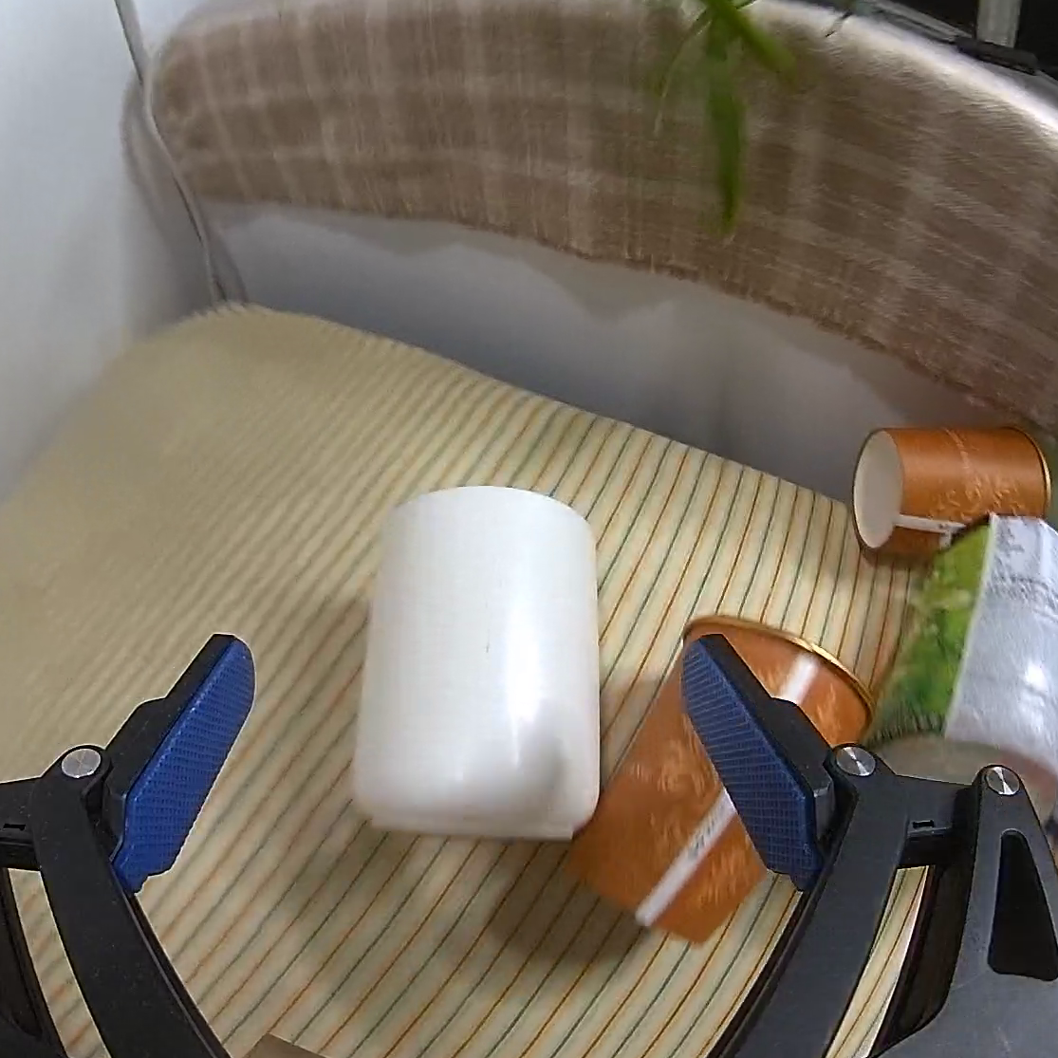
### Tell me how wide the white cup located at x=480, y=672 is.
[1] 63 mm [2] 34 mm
1

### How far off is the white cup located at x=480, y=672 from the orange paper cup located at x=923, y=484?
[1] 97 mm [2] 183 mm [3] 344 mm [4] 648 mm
2

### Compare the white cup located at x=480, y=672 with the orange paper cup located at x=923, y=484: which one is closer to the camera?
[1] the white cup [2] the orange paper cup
1

